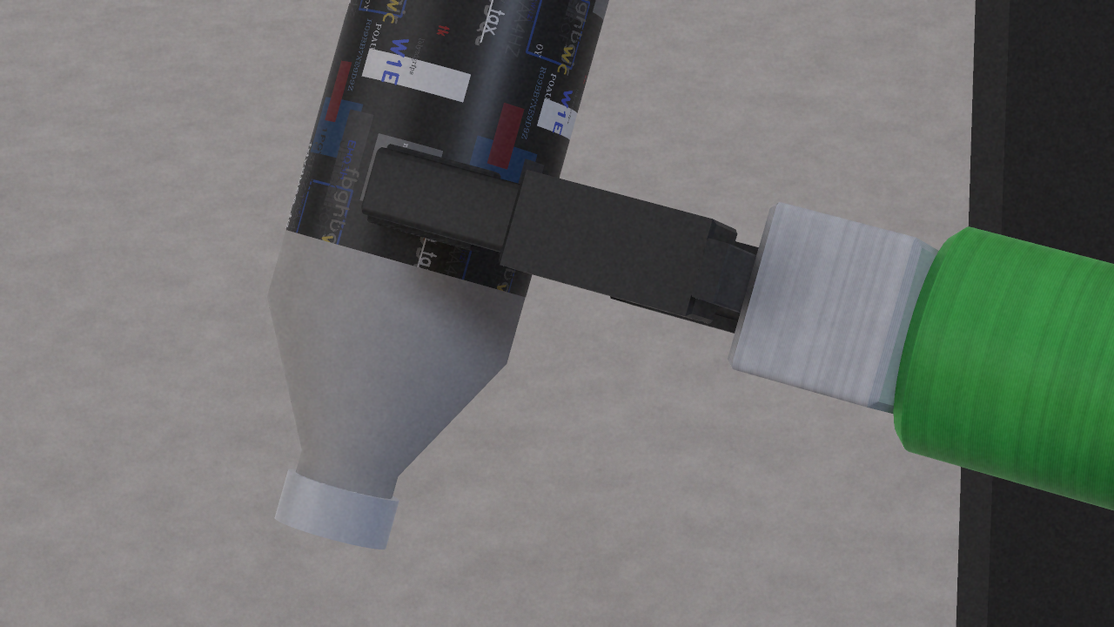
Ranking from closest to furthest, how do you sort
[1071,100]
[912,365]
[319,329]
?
[912,365] < [319,329] < [1071,100]

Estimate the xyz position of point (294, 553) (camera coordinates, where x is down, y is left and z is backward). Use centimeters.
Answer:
(24.2, 26.5, -276.9)

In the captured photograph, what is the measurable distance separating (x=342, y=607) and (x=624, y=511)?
1.084 feet

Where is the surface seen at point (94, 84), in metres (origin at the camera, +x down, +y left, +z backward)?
(-0.341, 0.690, -4.098)

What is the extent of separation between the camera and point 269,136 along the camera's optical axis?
3.872 m

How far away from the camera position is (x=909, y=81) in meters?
3.994

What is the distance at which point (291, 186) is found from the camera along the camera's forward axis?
369.2cm

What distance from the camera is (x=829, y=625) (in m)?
2.606

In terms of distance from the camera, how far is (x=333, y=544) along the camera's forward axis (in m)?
2.782

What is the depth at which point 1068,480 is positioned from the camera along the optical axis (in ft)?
2.104

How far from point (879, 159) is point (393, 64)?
10.064 ft

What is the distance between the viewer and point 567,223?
2.106ft

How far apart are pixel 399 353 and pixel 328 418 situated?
0.028 metres

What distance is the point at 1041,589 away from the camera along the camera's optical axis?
5.328 feet

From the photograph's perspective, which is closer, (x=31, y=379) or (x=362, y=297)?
(x=362, y=297)

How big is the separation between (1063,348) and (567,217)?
0.388 feet

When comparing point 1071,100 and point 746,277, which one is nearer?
point 746,277
